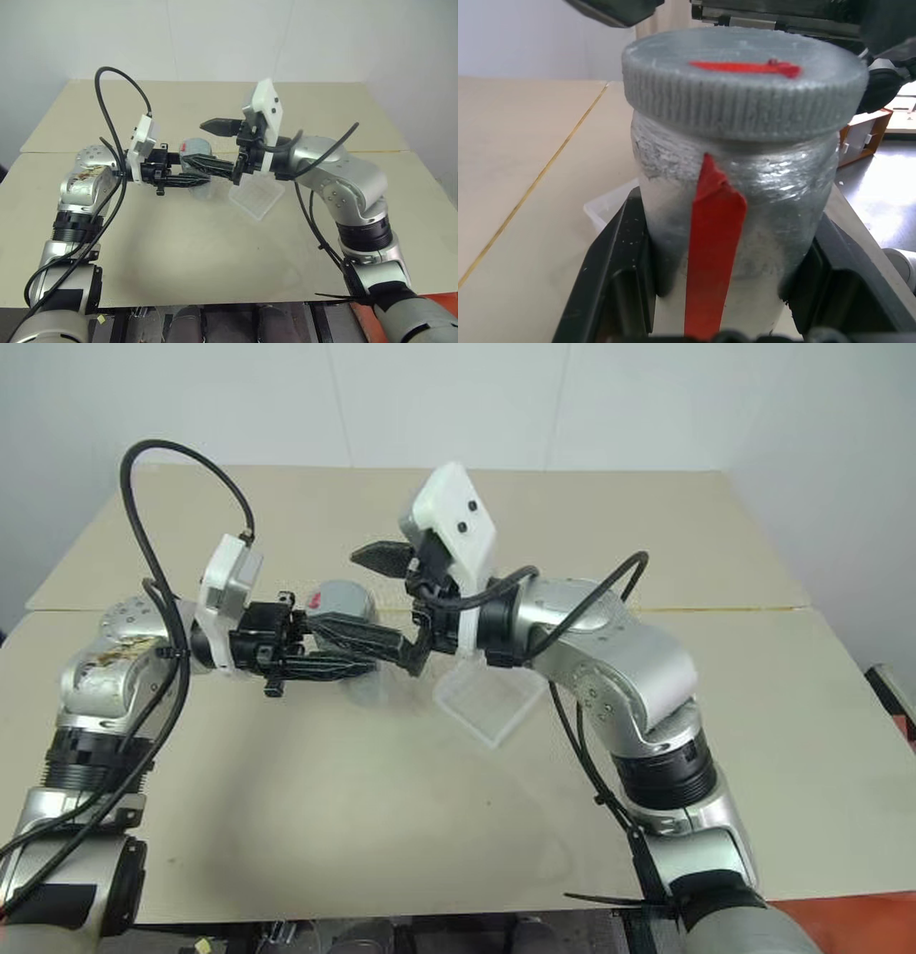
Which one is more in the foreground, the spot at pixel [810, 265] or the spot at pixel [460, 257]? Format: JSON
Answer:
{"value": "spot at pixel [810, 265]"}
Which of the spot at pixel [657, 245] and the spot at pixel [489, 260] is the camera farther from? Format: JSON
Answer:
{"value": "spot at pixel [489, 260]"}
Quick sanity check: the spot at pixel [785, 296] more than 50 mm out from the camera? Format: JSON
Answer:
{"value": true}
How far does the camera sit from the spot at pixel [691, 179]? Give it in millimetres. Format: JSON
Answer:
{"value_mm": 56}
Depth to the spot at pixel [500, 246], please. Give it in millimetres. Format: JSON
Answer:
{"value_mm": 258}
